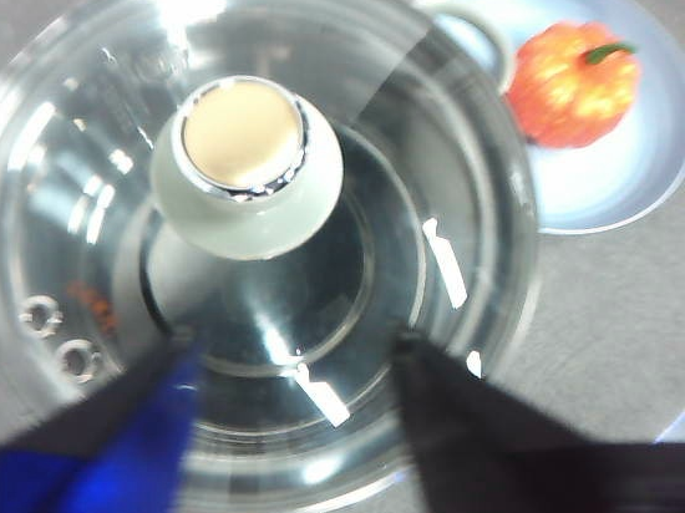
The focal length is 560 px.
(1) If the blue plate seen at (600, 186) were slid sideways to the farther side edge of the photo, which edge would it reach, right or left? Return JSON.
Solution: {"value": "left"}
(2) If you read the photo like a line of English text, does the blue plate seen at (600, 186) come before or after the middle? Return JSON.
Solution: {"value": "after"}
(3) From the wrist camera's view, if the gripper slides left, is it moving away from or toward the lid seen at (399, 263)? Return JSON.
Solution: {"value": "away from"}
